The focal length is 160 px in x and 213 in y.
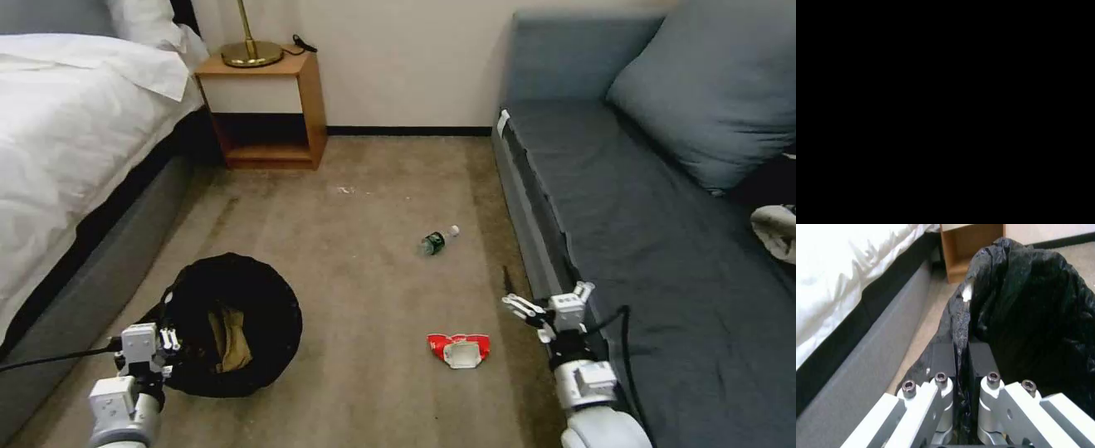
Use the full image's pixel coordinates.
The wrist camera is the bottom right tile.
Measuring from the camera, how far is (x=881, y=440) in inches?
2.70

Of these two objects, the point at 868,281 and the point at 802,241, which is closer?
the point at 802,241

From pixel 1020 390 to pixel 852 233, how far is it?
0.543 meters

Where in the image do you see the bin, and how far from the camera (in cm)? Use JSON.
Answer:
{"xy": [1035, 316], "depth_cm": 19.8}

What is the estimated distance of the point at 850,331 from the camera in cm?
50.3

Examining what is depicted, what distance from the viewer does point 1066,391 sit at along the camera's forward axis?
8.86 inches

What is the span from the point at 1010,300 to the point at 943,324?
81 mm

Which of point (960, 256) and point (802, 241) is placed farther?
point (960, 256)

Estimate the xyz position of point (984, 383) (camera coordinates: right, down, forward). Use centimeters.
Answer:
(2.2, 2.0, 8.8)

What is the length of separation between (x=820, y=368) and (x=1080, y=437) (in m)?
0.522

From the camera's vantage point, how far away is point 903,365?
2.362ft

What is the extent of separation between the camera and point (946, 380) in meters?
0.089

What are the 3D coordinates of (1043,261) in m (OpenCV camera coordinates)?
(0.104, -0.059, 0.172)

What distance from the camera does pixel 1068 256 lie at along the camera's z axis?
1.063 m

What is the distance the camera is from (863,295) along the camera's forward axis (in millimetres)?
539

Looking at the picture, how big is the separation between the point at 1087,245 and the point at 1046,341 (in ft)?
4.296

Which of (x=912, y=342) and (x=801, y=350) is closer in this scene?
(x=801, y=350)

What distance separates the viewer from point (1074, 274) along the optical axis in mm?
184
